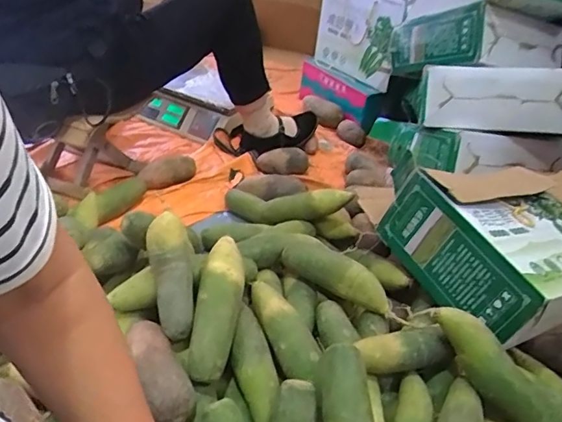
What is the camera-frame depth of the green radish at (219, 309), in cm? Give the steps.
Opposite edges: (231, 237), (204, 382)
True size across the view ≈ 19.9 cm
Size in pixels = √((231 − 204)² + (382 − 237)²) = 147 px
Focal length ≈ 490 px
Depth = focal length × true size / size in pixels = 490 × 19.9 / 147 = 66.3 cm
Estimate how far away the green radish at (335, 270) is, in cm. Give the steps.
Opposite edges: (282, 250), (391, 309)
True size across the view ≈ 19.5 cm
Size in pixels = √((391 − 282)² + (309 − 250)²) = 124 px
Depth = focal length × true size / size in pixels = 490 × 19.5 / 124 = 77.1 cm
